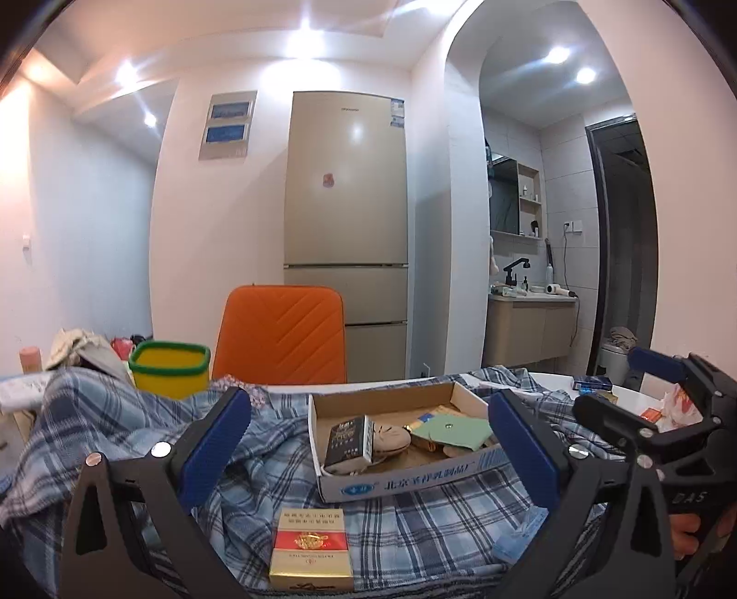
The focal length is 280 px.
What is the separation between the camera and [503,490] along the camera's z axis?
0.235m

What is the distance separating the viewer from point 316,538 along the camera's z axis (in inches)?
6.24

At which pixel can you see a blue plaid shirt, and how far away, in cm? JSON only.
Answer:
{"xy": [415, 521], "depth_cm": 20.9}

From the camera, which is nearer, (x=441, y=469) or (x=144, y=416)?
(x=144, y=416)

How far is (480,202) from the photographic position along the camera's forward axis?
132.2 centimetres

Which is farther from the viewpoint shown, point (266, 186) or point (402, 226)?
point (266, 186)

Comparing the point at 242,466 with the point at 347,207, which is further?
the point at 347,207

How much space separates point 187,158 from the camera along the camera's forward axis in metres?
1.321

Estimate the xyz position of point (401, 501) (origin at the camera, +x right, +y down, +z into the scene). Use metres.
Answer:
(0.035, 0.198, 0.239)

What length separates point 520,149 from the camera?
1820 millimetres

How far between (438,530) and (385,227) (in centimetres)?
110.3

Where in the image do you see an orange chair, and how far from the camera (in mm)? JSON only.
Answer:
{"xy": [281, 337], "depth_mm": 708}

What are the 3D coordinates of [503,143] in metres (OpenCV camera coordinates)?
(1.076, -1.300, 1.780)

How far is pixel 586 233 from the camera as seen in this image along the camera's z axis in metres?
1.575

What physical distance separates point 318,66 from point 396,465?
217.3 centimetres

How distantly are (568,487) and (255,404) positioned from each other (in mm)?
438

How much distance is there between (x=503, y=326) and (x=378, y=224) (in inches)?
35.12

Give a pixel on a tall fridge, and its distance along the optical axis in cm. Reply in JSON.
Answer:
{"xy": [346, 231], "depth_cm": 111.8}

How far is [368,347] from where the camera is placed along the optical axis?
1.208 meters

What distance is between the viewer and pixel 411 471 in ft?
0.793
